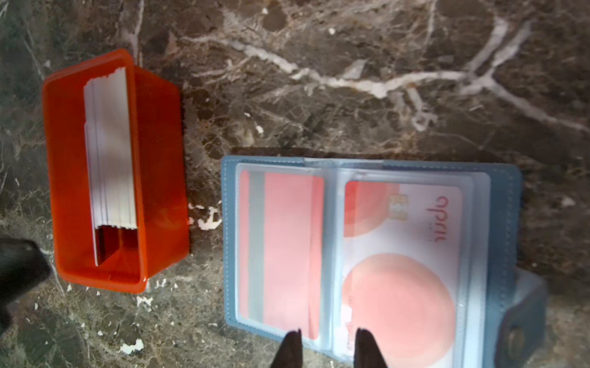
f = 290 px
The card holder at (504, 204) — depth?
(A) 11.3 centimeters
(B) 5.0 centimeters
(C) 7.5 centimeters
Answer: (A)
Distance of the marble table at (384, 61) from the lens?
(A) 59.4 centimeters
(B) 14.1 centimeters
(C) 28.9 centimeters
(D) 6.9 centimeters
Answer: (B)
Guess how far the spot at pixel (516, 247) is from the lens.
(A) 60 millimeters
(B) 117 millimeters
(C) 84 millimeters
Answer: (B)
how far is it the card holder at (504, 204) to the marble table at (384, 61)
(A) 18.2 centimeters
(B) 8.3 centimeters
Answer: (B)
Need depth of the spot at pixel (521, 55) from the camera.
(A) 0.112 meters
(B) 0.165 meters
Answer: (A)
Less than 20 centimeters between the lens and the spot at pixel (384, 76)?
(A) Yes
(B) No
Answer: (A)
